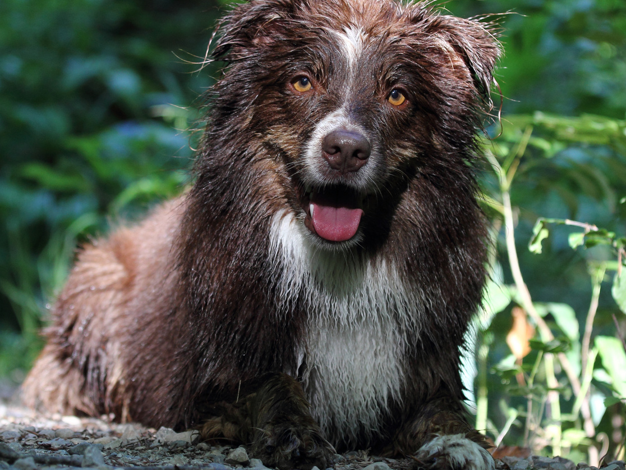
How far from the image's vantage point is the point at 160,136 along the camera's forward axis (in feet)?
21.8

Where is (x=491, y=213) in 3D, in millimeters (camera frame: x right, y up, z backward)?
(920, 110, -3773)

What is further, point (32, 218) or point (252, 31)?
point (32, 218)

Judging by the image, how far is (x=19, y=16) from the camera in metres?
9.42

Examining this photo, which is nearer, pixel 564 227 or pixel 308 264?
pixel 308 264

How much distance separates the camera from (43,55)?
9120 millimetres

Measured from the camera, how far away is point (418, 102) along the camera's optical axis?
301 cm

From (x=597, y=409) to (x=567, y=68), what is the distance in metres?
4.98

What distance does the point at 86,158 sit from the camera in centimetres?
777

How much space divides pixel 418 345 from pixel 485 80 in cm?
116

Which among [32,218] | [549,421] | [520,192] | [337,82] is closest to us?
[337,82]

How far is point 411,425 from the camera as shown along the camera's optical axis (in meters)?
3.02

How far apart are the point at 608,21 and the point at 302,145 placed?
3.04m

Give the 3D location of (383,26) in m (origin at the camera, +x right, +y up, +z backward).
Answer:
(0.30, 0.88, -3.09)

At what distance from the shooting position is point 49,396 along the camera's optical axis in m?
4.15

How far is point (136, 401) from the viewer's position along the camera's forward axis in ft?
11.9

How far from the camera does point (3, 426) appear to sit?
318cm

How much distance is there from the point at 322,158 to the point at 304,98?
32cm

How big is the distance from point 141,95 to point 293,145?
254 inches

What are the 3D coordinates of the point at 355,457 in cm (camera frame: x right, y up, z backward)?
(17, -89, -295)

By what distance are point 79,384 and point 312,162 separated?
2.10 metres

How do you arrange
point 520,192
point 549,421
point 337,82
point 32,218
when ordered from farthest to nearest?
point 32,218, point 520,192, point 549,421, point 337,82
